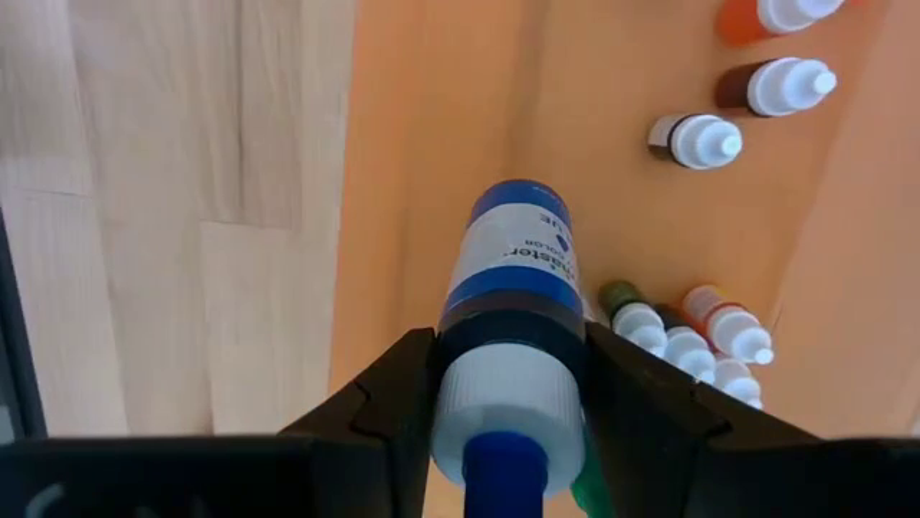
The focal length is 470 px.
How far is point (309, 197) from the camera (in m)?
0.192
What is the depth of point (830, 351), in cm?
20.3
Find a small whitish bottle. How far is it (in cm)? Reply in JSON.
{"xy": [736, 333], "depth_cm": 16.1}
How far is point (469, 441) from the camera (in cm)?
7.5
